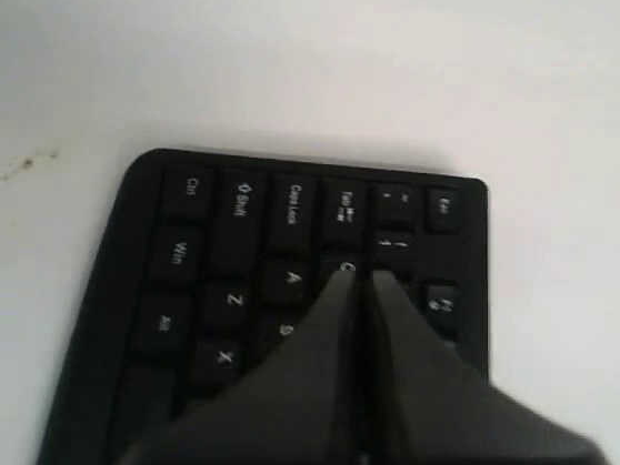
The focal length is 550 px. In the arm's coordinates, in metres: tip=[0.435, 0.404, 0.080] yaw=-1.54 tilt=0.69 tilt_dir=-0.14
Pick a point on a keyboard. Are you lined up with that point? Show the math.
Keyboard: at (220, 250)
Going straight down, the gripper lands at: (319, 350)
Error right in the image ≈ -0.038 m
Error up in the image ≈ 0.033 m
Image right, in the arm's axes = (cos(yaw), sin(yaw)) = (cos(-1.54), sin(-1.54)) = (0.031, -1.000)
Image up, in the arm's axes = (-sin(yaw), cos(yaw)) = (1.000, 0.031)
Move = error right * image right + error up * image up = -0.038 * (0.031, -1.000) + 0.033 * (1.000, 0.031) = (0.032, 0.039) m
Target = tip + move = (0.435, 0.404) + (0.032, 0.039) = (0.467, 0.443) m
Distance to move = sqrt(0.032^2 + 0.039^2) = 0.050 m
Lined up (within 0.02 m)? 0.050 >= 0.02, so no
